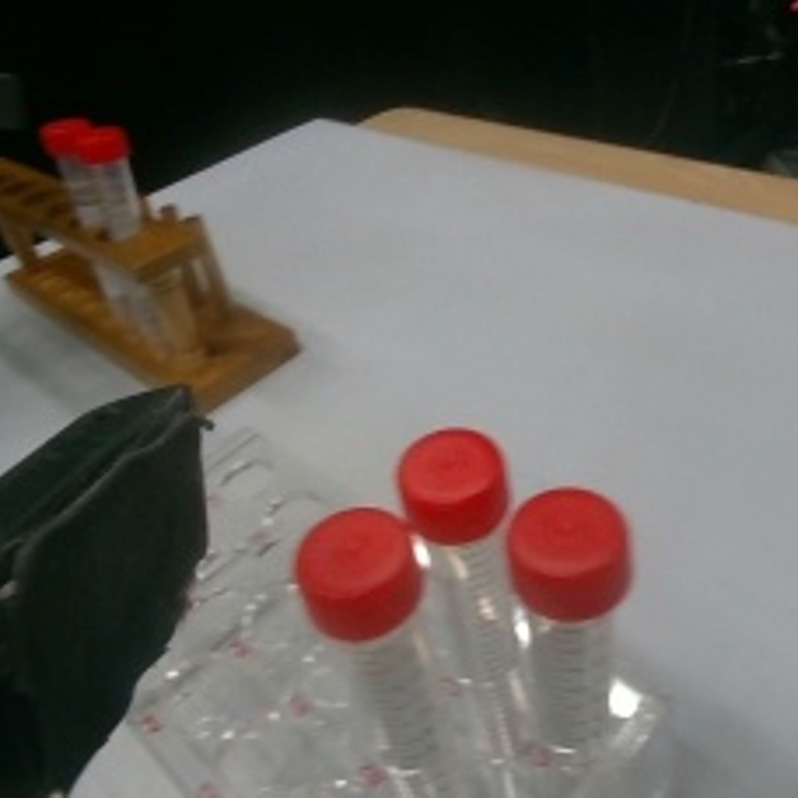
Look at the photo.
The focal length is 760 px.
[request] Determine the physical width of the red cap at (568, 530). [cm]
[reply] 1.9 cm
